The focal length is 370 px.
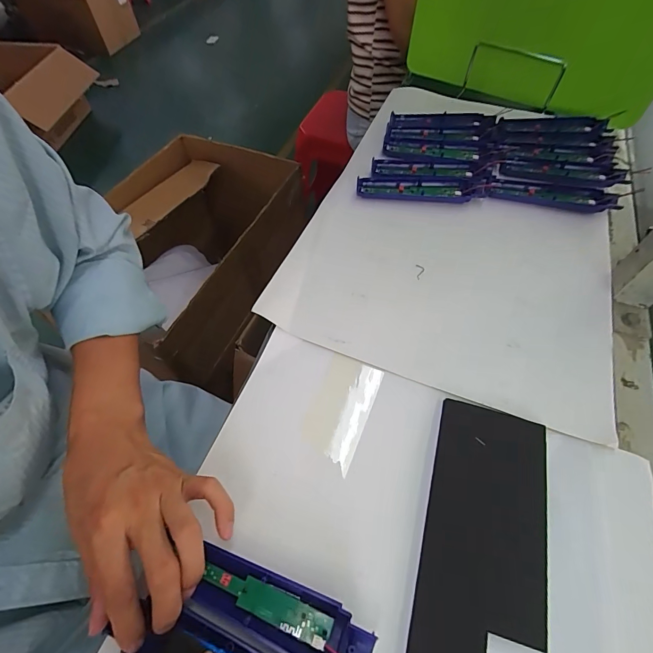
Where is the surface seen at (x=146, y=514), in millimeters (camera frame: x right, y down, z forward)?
(-120, 125, 243)

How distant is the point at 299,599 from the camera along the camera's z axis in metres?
0.27

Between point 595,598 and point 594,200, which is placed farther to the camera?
point 594,200

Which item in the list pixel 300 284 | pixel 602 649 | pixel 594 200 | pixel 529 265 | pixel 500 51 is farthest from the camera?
pixel 500 51

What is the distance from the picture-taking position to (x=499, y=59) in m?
0.68

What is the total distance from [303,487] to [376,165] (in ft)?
1.41

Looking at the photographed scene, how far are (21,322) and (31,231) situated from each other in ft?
0.24

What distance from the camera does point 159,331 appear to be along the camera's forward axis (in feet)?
2.12

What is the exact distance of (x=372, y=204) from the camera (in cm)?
50.5

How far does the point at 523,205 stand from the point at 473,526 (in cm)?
44.1

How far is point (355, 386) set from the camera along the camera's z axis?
36.1cm

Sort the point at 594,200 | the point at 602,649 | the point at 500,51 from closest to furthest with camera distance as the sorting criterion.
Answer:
1. the point at 602,649
2. the point at 594,200
3. the point at 500,51

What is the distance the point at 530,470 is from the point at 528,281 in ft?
0.79

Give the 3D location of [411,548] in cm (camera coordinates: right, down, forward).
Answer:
(7.2, 18.9, 31.1)

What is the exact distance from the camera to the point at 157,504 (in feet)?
0.82

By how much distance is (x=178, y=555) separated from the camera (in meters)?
0.23

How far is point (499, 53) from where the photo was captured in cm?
67.1

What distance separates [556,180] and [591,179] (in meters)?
0.06

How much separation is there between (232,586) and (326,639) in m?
0.07

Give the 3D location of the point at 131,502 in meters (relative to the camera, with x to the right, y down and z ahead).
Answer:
(-0.131, 0.118, 0.245)

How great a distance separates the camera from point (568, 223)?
0.50 m

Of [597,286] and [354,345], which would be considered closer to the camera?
[354,345]
